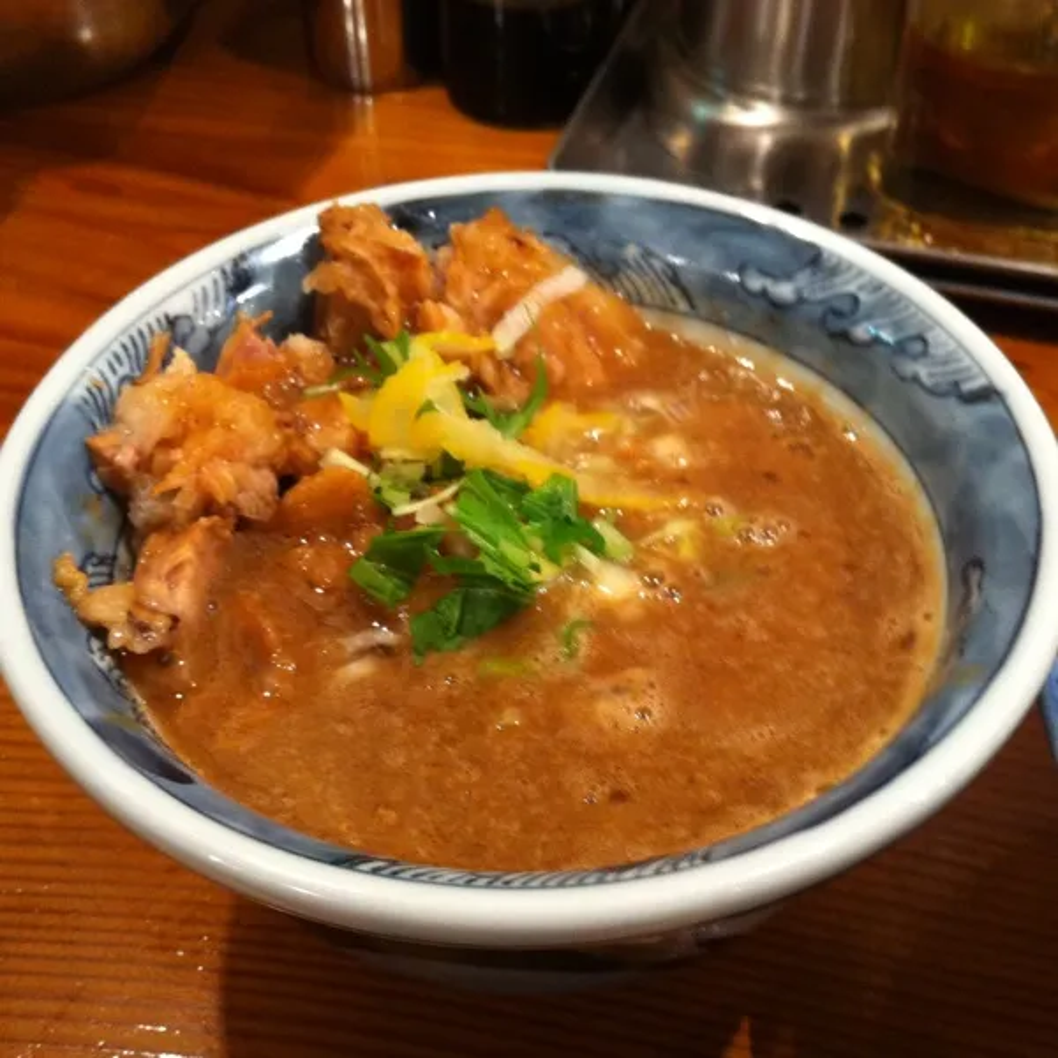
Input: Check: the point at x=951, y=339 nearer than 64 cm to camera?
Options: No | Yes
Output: Yes
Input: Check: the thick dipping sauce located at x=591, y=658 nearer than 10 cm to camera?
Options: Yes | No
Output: No
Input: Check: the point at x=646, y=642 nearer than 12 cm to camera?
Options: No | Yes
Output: No
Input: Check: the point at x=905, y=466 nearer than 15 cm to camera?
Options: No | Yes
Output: No
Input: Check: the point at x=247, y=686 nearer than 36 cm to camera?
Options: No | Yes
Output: Yes
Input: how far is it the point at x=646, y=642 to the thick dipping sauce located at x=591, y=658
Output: 0.9 cm
